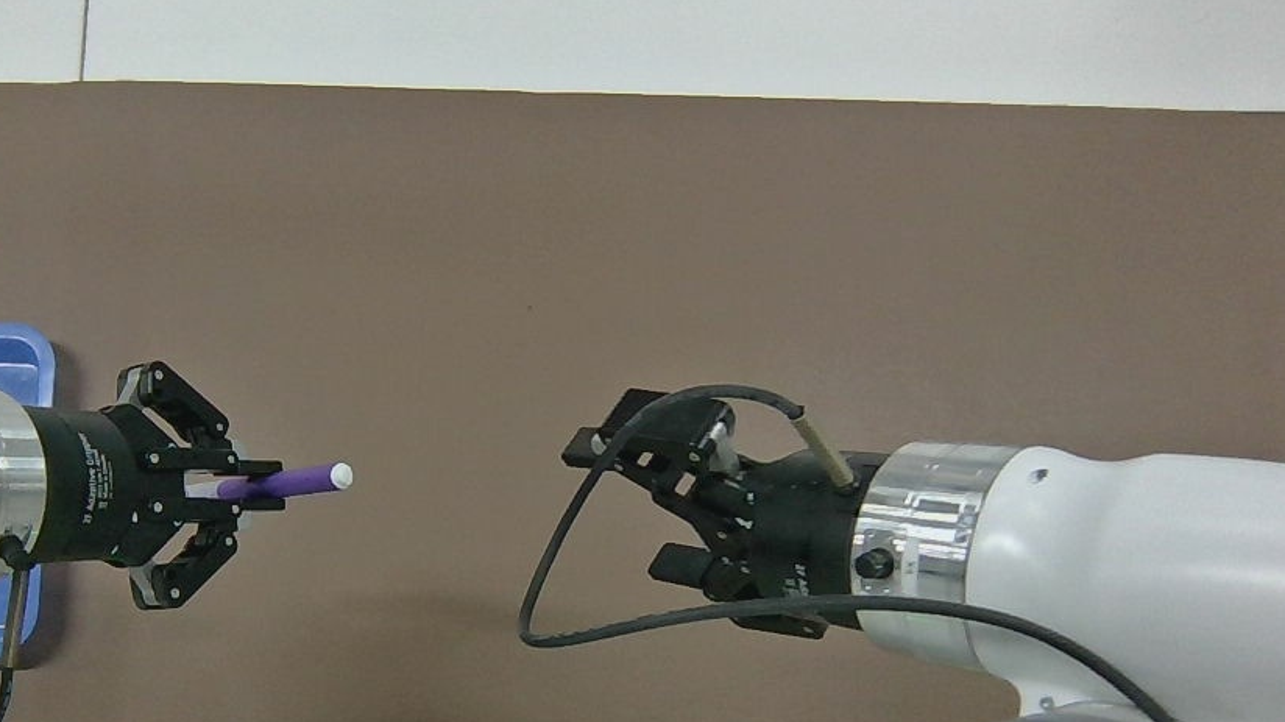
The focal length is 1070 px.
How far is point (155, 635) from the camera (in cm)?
86.1
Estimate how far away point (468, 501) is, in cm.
88.4
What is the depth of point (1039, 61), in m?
0.942
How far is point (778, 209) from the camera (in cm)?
92.8
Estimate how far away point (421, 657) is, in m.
0.860
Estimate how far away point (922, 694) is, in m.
0.862
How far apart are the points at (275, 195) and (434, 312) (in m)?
0.175
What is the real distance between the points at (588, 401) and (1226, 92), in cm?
63.1
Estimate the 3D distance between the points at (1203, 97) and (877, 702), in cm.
60.8
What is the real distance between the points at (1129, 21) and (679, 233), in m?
0.451
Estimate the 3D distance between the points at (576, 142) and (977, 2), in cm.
38.4
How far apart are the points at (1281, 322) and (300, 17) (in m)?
0.886
